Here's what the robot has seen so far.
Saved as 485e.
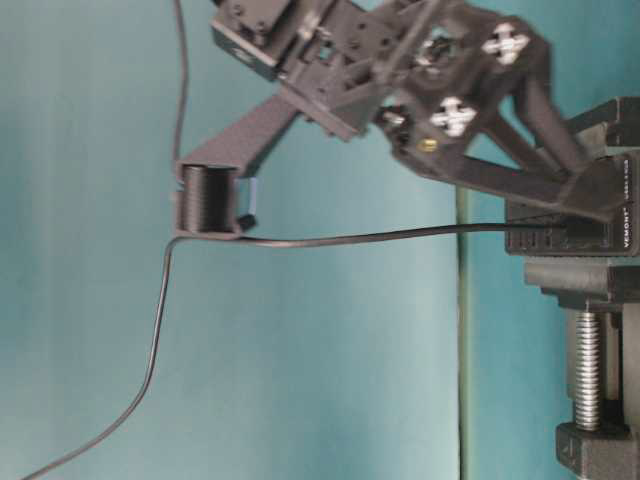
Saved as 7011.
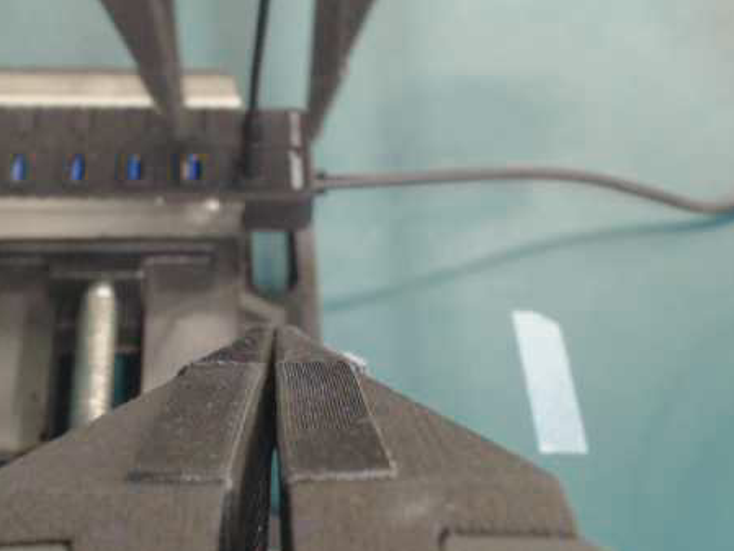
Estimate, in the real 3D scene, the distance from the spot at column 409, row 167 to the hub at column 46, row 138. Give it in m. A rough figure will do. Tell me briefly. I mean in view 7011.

They're about 0.16 m apart.

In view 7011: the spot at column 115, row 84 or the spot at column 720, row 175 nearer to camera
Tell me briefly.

Looks like the spot at column 115, row 84.

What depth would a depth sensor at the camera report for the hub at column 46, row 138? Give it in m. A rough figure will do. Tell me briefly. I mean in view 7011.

I'd estimate 0.37 m.

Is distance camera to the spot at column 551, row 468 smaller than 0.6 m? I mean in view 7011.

yes

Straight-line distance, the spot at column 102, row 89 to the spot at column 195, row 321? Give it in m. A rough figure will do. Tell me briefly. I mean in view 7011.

Close to 0.10 m.

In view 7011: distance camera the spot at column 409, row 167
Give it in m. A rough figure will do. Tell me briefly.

About 0.46 m.

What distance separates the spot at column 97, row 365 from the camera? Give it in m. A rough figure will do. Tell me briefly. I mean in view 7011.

The depth is 0.34 m.

